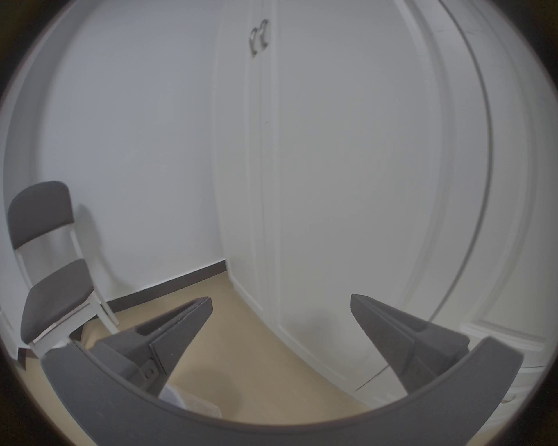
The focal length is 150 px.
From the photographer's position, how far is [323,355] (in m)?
0.34

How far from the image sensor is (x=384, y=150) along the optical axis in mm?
156

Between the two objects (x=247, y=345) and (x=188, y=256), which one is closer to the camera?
(x=247, y=345)

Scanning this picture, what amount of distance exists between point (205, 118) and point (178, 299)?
3.549 ft

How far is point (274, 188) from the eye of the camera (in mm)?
339

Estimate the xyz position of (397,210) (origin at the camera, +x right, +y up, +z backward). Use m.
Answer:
(0.154, 0.017, -0.163)

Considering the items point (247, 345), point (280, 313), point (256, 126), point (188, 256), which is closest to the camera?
point (256, 126)

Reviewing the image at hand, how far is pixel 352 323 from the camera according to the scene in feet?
0.82

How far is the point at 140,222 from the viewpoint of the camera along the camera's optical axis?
24.18 inches

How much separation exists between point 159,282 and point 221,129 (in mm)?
909

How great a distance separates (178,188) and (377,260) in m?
0.91

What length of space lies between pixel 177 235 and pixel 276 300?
68.1cm

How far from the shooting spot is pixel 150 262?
0.68 meters

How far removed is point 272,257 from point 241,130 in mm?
374

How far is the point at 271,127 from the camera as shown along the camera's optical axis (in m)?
0.30

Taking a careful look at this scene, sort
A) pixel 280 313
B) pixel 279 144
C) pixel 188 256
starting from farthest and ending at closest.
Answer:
pixel 188 256, pixel 280 313, pixel 279 144

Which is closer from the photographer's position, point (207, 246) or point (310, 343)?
point (310, 343)

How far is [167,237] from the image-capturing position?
2.392 feet

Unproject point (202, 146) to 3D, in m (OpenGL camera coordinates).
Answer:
(-0.437, 0.444, -0.742)

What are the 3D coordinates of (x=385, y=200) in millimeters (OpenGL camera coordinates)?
(142, 31, -173)

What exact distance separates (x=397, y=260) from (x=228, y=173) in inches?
21.11

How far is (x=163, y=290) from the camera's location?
0.75m

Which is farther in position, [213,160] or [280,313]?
[213,160]
